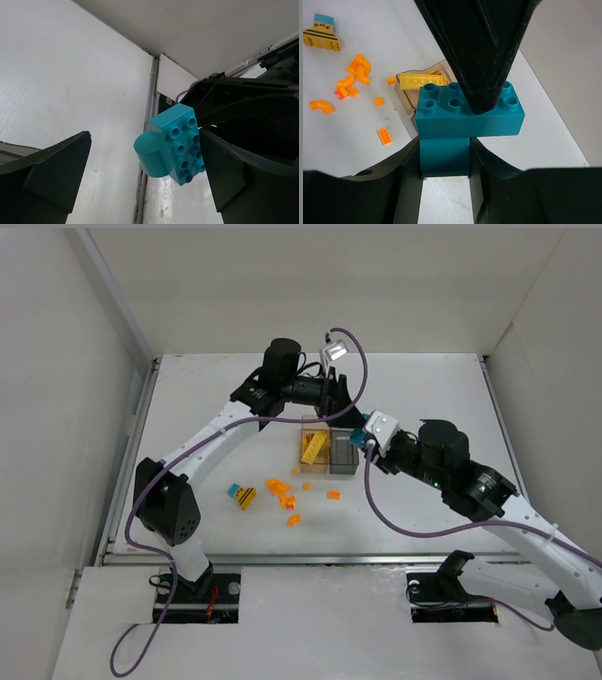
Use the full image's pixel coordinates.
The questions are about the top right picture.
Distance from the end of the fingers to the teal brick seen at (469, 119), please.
4.7 cm
